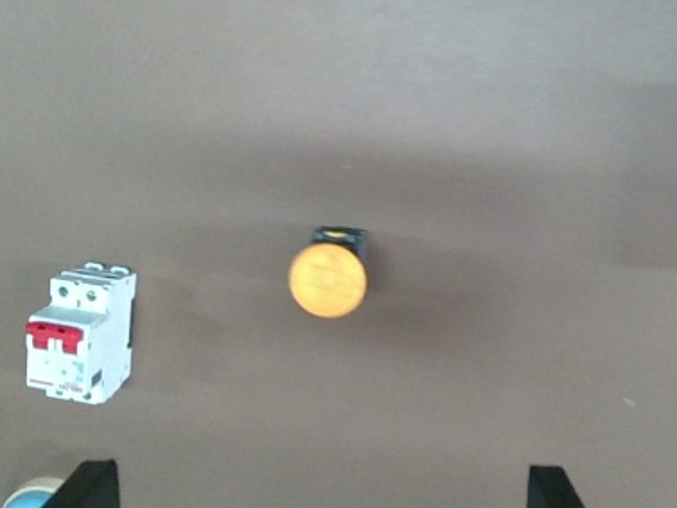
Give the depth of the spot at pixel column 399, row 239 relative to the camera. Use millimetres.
437mm, roughly.
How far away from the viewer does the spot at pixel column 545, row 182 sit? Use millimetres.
Approximately 418mm.
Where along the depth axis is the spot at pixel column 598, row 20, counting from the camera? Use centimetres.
39.3cm from the camera.
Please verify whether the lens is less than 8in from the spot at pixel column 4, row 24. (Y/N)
N
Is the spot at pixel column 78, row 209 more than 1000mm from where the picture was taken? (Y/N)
N
